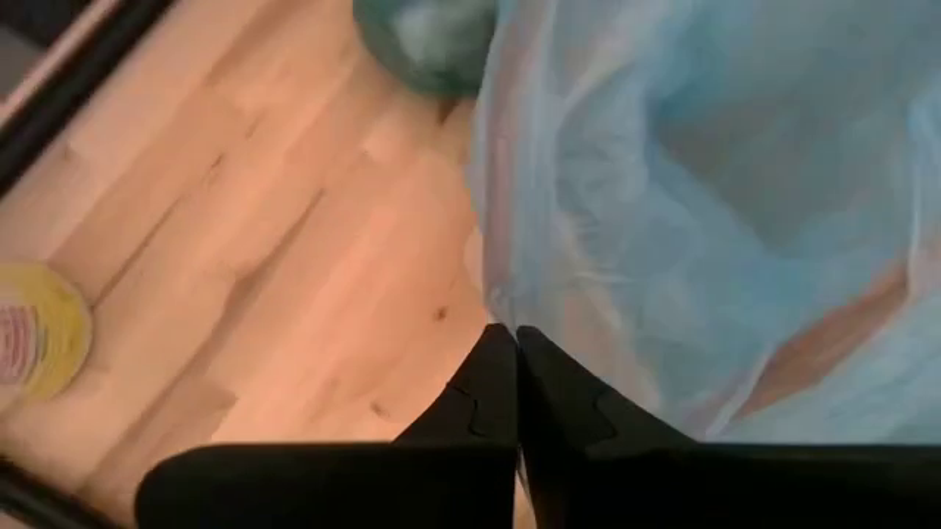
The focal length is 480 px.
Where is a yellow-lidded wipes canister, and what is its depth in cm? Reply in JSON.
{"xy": [36, 331], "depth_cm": 29.9}
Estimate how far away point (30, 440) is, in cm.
34.8
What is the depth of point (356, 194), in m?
0.396
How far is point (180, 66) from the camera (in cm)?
37.6
